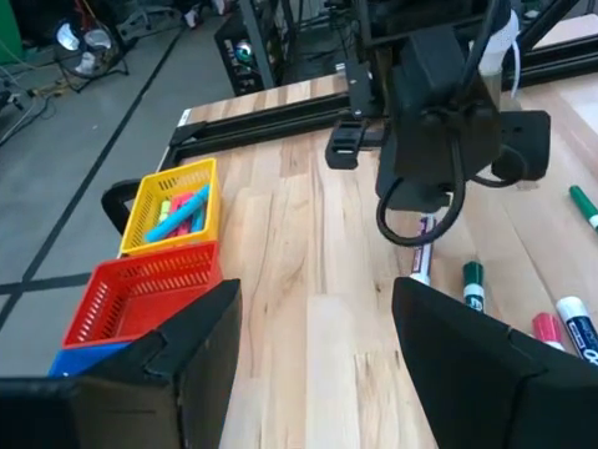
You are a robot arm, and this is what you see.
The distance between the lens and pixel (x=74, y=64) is 3.931 m.
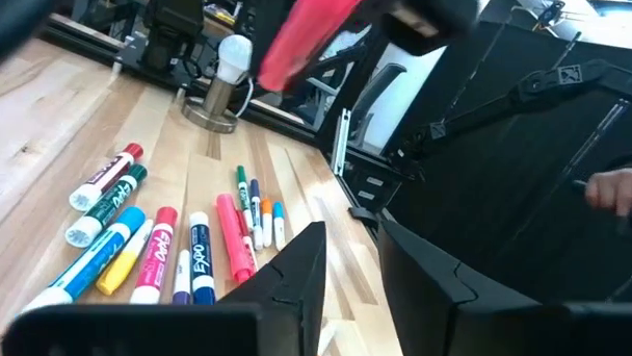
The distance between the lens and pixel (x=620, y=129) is 1.642 m.
